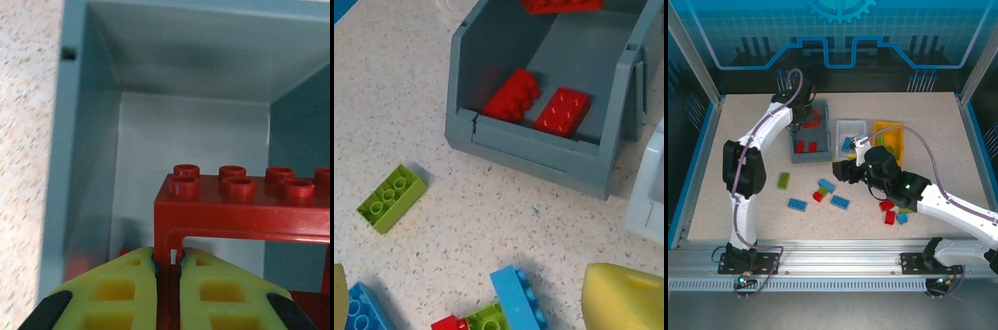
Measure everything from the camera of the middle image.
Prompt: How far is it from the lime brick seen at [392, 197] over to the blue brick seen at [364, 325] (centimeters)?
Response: 11.7

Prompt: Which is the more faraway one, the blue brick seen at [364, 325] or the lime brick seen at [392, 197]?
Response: lime brick

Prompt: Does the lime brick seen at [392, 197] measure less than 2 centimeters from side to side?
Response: No.

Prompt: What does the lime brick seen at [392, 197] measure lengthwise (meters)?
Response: 0.065

